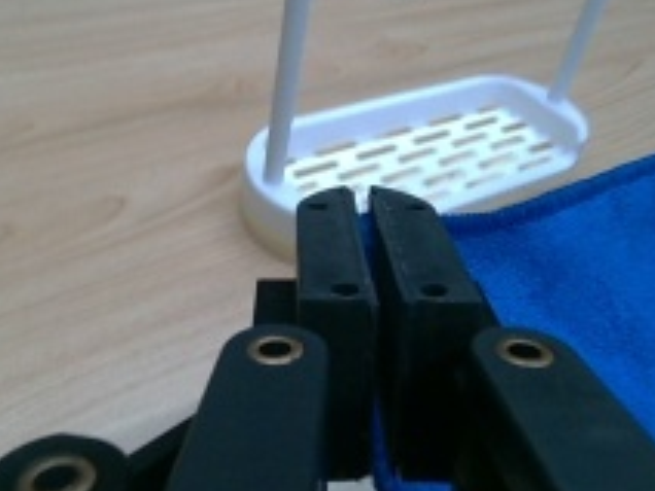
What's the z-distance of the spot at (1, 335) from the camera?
0.208 meters
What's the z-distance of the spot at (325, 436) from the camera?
0.064 meters
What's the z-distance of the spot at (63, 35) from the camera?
0.345 meters
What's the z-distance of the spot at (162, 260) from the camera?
0.242 meters
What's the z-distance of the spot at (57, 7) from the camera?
0.366 meters
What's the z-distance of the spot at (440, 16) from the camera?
0.438 meters
